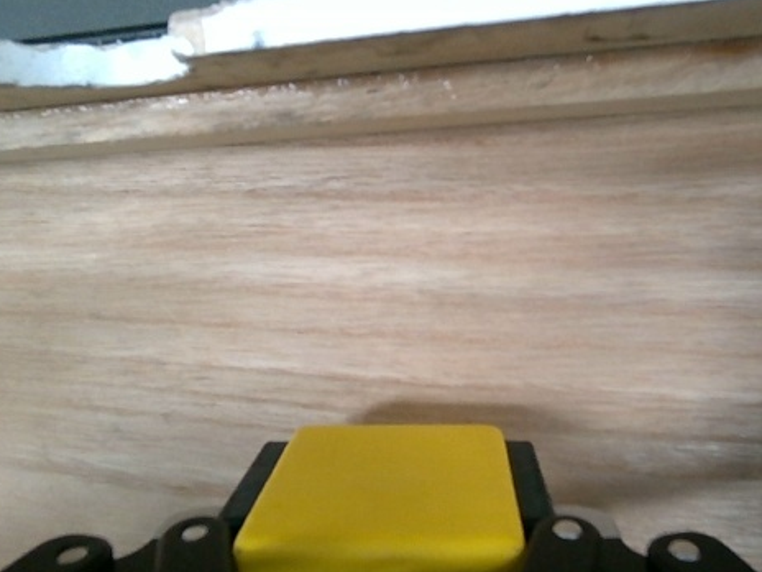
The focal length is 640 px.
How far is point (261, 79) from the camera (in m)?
0.124
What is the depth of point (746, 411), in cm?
15.8
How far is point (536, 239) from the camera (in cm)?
16.1
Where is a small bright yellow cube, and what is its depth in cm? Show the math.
Pixel: (380, 543)
Edges: (237, 538), (523, 538)
Size in pixels = 523 - 237 = 286 px
True size ≈ 4.7 cm
Distance from the camera = focal length × true size / size in pixels = 640 × 4.7 / 286 = 10.5 cm
